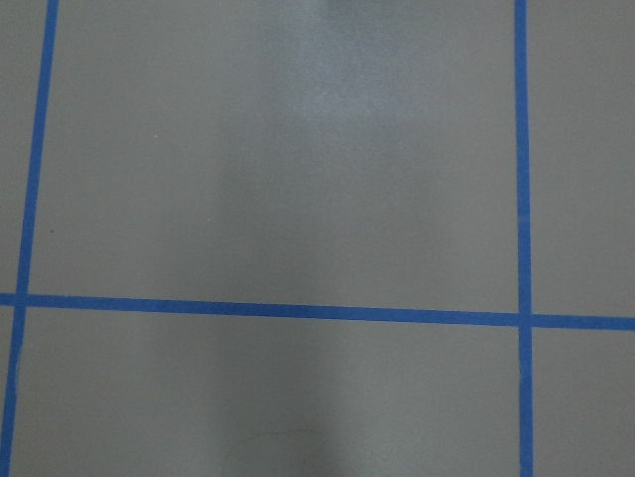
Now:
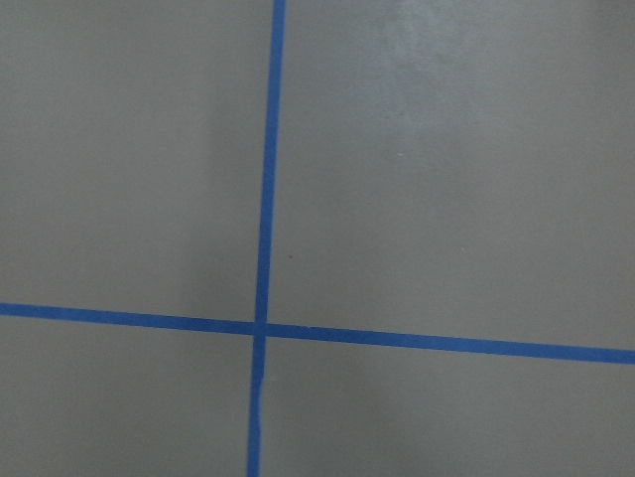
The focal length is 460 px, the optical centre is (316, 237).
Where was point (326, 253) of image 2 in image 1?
[84, 228]
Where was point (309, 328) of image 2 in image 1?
[66, 297]
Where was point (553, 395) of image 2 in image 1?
[284, 350]
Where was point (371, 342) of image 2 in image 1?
[122, 308]
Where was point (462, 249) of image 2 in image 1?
[206, 221]
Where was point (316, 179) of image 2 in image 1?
[77, 160]
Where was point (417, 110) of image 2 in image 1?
[168, 98]
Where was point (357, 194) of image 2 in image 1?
[114, 173]
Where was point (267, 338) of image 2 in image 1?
[27, 308]
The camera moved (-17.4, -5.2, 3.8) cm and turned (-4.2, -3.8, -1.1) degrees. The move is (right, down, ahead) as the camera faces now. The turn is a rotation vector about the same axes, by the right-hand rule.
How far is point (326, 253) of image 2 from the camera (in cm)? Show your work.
Match in image 1: (84, 228)
Lens distortion: small
With the camera's turn undone = (84, 228) rotated by (4.2, 3.8, 1.1) degrees = (121, 191)
Disparity in x = 121 - 326 = -205 px
Pixels from centre = 121 - 316 = -195 px
Depth = (focal length · move right - pixels from centre · move ahead) / disparity = (460 · (-17.4) - (-195) · 3.8) / (-205) = (-8004 - (-741)) / (-205) = -7263 / (-205) = 35.4 cm
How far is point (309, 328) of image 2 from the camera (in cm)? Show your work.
Match in image 1: (66, 297)
Lens distortion: small
With the camera's turn undone = (66, 297) rotated by (4.2, 3.8, 1.1) degrees = (105, 257)
Disparity in x = 105 - 309 = -204 px
Pixels from centre = 105 - 316 = -211 px
Depth = (focal length · move right - pixels from centre · move ahead) / disparity = (460 · (-17.4) - (-211) · 3.8) / (-204) = (-8004 - (-801.8)) / (-204) = -7202.2 / (-204) = 35.3 cm
